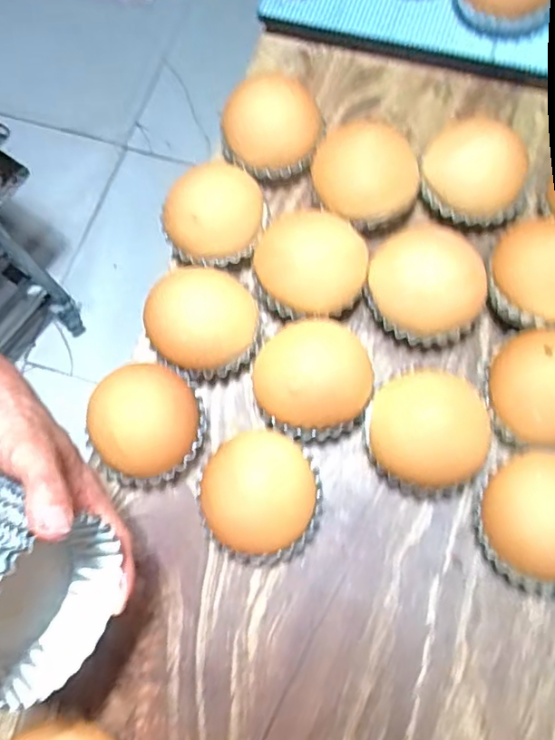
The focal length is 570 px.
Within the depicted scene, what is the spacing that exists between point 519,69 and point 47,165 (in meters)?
1.19

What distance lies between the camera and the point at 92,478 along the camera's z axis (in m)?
0.37

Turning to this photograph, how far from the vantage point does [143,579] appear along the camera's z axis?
462mm

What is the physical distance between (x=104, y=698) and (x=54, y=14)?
1.67 m

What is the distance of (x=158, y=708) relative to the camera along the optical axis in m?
0.43

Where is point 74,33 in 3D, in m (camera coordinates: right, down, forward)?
(-0.522, -0.868, 1.475)

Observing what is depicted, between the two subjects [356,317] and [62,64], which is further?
[62,64]

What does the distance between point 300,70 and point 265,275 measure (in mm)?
270

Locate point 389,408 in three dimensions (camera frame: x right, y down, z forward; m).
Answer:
(0.086, 0.030, 0.442)

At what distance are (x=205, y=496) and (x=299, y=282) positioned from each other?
7.55 inches

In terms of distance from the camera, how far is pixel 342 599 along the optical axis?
17.73 inches

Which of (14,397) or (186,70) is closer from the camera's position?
(14,397)

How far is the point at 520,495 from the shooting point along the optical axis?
417mm

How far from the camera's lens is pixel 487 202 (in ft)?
1.64

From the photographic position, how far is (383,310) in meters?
0.47

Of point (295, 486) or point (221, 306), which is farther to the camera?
point (221, 306)

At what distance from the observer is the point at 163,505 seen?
0.48m

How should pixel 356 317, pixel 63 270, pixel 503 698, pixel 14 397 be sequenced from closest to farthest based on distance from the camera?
pixel 14 397 < pixel 503 698 < pixel 356 317 < pixel 63 270

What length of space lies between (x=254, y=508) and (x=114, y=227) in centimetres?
112.3

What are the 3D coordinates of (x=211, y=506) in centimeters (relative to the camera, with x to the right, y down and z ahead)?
(-5.0, 10.4, 43.7)

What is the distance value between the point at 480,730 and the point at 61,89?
5.203 ft

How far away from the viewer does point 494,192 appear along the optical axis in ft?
1.62

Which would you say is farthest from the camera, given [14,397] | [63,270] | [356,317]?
[63,270]
